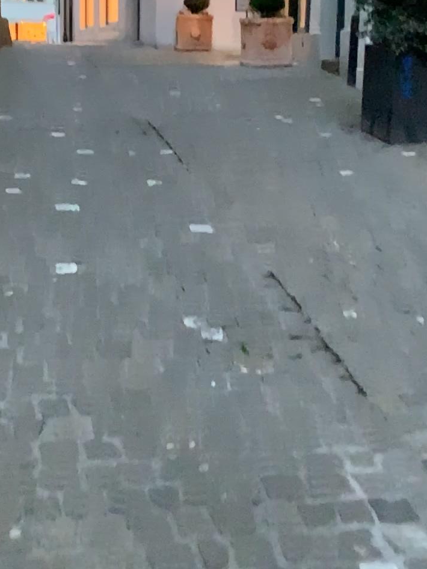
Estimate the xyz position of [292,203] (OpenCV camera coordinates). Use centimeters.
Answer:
(39, -39, 466)

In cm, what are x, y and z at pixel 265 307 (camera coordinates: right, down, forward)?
(18, 8, 339)

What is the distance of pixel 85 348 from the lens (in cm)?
293

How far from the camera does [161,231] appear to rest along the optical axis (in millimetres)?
4143

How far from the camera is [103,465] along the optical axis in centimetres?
230

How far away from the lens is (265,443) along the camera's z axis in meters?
2.48

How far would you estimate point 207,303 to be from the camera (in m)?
3.39

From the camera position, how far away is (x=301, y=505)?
2.22 metres

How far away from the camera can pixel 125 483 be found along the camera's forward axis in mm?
2240

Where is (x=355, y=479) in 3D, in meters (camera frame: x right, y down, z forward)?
(0.34, 0.46, 2.34)

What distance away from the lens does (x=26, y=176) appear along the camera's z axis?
191 inches

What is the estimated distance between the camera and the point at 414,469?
2394 mm
